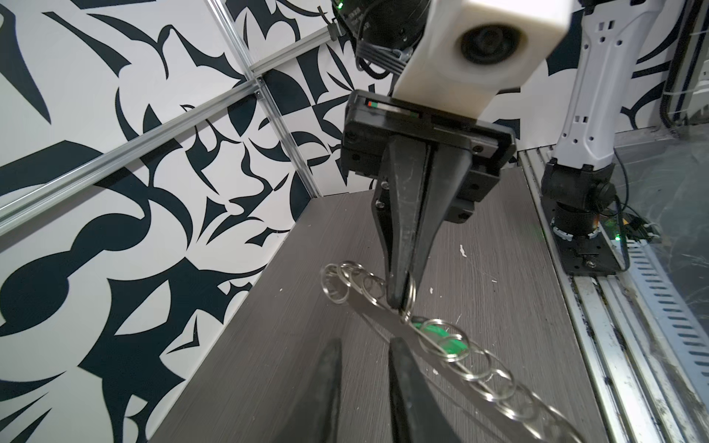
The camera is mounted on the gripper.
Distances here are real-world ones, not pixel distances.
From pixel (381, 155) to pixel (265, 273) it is 27 inches.
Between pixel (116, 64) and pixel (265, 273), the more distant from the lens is pixel (265, 273).
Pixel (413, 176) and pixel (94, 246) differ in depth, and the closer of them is pixel (413, 176).
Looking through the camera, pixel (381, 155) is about 6 inches away.
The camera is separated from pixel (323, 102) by 31 inches.
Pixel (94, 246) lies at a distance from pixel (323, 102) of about 25 inches.
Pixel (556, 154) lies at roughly 16 inches from the camera.
